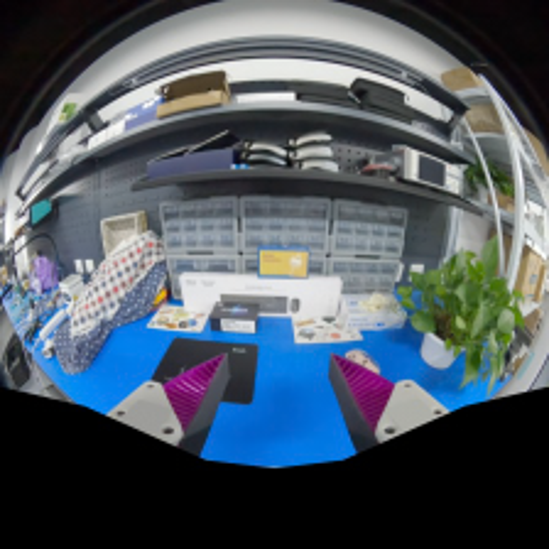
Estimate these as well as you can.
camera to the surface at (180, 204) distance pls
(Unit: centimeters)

The depth is 64.7 cm.

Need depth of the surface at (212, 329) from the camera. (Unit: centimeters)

Looks like 63.9 cm.

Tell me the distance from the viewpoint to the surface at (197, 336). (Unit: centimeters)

Depth: 60.9 cm.

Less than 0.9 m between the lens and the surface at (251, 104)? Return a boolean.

true

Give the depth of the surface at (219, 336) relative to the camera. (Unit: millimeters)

The camera is 616 mm from the surface at (219, 336).

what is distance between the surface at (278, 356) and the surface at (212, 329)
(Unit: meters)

It's about 0.231 m.

